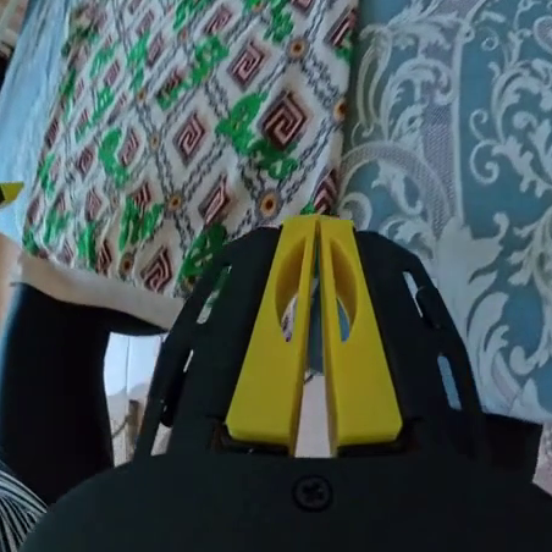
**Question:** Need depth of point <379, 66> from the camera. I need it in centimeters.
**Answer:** It's about 28.3 cm away.

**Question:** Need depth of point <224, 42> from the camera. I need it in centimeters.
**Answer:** It's about 39.1 cm away.

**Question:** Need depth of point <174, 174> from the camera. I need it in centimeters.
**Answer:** It's about 41.8 cm away.

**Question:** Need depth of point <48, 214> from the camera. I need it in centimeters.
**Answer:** It's about 62.1 cm away.

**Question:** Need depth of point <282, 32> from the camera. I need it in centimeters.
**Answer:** It's about 34.1 cm away.

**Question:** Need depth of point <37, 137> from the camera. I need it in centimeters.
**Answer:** It's about 73.2 cm away.

